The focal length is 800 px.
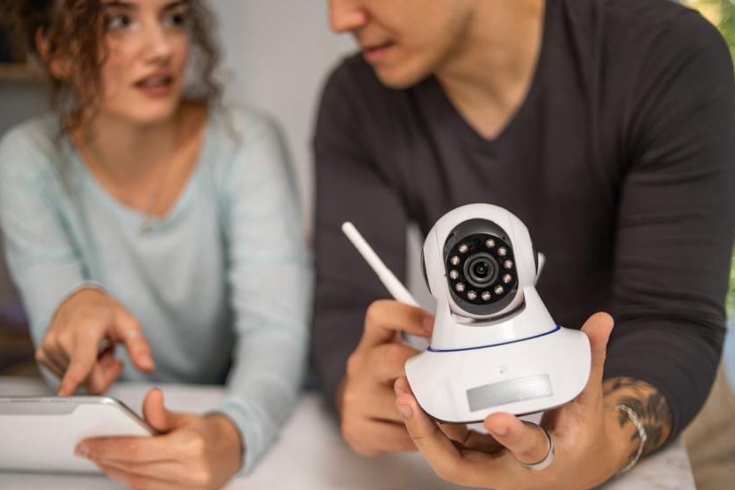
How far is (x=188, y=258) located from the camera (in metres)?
1.23

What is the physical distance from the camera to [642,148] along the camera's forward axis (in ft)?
2.87

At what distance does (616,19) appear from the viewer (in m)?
0.92

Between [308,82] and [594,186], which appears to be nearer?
[594,186]

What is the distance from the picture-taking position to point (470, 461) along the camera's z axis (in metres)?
0.59

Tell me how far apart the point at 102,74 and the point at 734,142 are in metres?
0.80

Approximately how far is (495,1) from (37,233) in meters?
0.69

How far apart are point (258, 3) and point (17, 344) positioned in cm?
80

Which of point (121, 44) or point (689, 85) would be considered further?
point (121, 44)

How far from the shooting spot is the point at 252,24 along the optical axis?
5.45 feet

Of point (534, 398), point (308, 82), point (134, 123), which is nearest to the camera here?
point (534, 398)

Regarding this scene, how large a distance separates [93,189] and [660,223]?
0.82 metres

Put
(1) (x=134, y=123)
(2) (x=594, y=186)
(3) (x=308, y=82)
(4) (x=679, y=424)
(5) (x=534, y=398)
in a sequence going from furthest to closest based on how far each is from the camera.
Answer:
(3) (x=308, y=82) → (1) (x=134, y=123) → (2) (x=594, y=186) → (4) (x=679, y=424) → (5) (x=534, y=398)

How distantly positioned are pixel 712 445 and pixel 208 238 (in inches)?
29.4

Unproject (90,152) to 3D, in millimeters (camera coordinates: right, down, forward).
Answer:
(-423, -141, 1219)

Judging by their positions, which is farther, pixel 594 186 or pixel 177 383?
pixel 177 383

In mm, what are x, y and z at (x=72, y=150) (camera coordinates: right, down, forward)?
(-445, -143, 1201)

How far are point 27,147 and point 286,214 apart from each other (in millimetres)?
389

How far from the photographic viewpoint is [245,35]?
5.49 feet

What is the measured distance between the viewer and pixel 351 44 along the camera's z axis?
173 cm

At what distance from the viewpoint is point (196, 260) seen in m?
1.24

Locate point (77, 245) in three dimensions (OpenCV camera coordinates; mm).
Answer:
(-444, 1, 1220)

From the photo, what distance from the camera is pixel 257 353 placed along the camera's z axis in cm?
101
